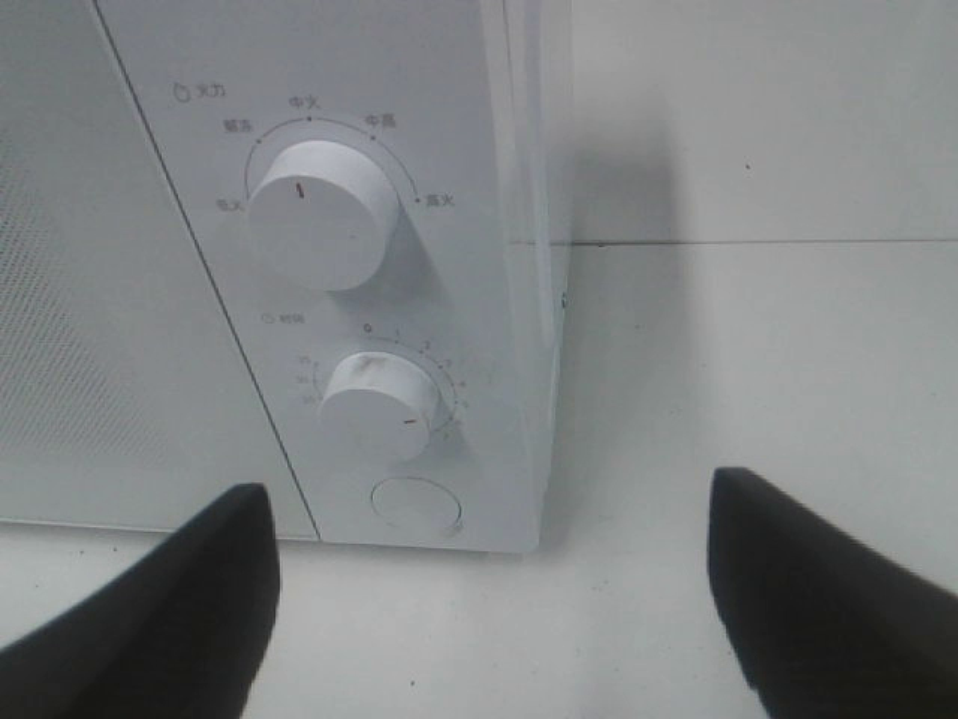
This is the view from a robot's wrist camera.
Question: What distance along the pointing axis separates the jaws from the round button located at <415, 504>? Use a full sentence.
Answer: The forward offset of the round button located at <415, 504> from the gripper's fingertips along the approach axis is 14.0 cm.

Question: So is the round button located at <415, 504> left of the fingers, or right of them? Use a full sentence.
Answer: From the hand's current position, the round button located at <415, 504> is to the left.

